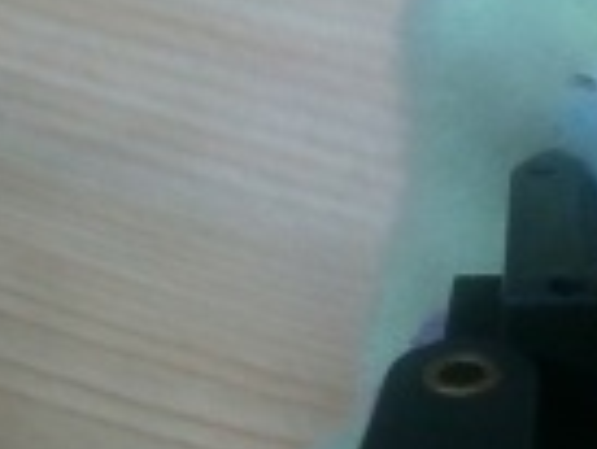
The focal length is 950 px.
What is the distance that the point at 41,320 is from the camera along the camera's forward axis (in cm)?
17.4

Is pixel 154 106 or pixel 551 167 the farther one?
pixel 154 106

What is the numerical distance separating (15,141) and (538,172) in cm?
13.1

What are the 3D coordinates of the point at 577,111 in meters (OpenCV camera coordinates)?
(0.026, -0.011, 0.085)

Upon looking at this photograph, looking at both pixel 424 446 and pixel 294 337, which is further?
pixel 294 337

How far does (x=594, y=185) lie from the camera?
0.274ft

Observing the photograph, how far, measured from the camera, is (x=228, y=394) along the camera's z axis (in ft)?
0.52

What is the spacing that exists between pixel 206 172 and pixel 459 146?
88mm

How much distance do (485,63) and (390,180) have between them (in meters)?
0.07

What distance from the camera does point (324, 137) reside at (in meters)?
0.17

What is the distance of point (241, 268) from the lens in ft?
0.55

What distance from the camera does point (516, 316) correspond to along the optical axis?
2.78 inches

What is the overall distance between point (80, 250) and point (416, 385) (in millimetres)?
117

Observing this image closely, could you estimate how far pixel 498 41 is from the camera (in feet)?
0.30

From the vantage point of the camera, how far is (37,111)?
0.643ft

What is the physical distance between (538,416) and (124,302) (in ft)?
0.38

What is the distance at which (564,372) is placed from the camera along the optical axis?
7.2cm

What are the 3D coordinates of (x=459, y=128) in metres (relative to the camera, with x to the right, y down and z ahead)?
(0.017, -0.010, 0.096)

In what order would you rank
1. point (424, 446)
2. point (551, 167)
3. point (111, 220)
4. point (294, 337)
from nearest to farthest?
point (424, 446)
point (551, 167)
point (294, 337)
point (111, 220)

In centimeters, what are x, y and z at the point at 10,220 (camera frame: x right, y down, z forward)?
(-4.9, -0.1, 18.5)

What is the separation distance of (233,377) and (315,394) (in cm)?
1.4

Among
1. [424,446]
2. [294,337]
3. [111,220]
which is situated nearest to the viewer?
[424,446]
